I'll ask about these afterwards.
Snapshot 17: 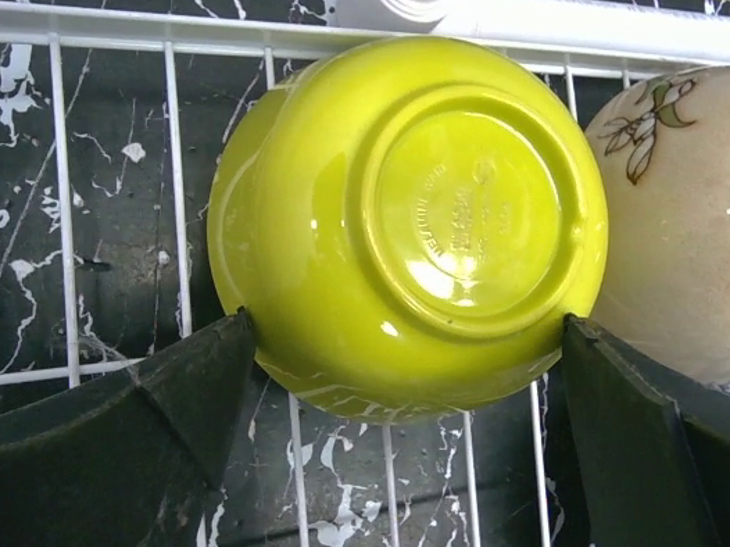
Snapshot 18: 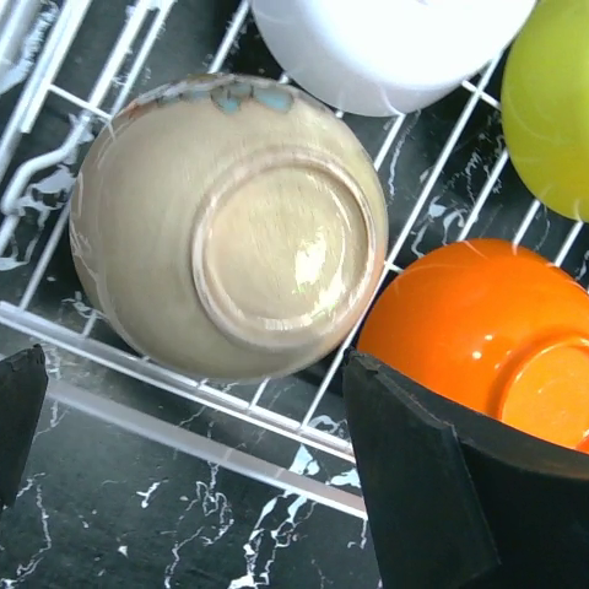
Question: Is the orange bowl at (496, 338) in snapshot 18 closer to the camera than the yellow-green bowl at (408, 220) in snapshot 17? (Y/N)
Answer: N

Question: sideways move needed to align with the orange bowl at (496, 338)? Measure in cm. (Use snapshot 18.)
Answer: right 11.3

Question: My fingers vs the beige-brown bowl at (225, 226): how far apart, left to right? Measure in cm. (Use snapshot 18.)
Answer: right 1.0

